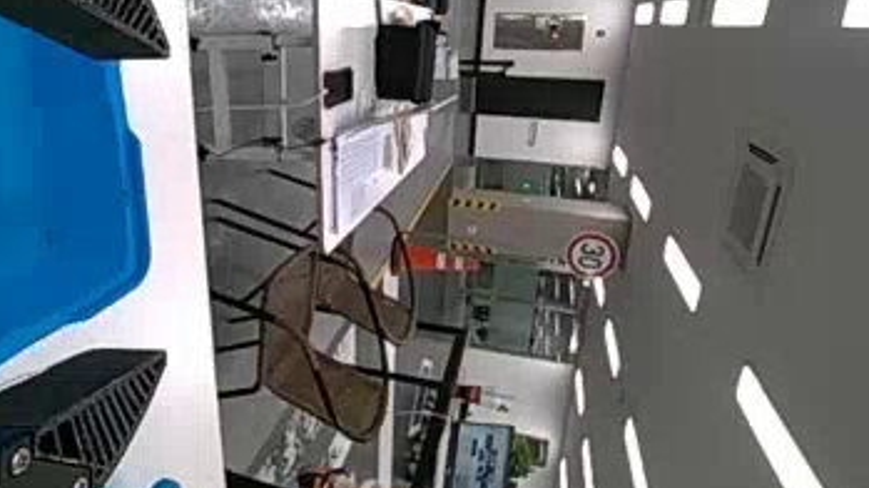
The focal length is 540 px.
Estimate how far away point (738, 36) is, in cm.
445.7
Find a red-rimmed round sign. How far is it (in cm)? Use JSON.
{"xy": [593, 255], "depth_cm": 481.9}
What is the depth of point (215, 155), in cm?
135.7
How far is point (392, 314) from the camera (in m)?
2.224
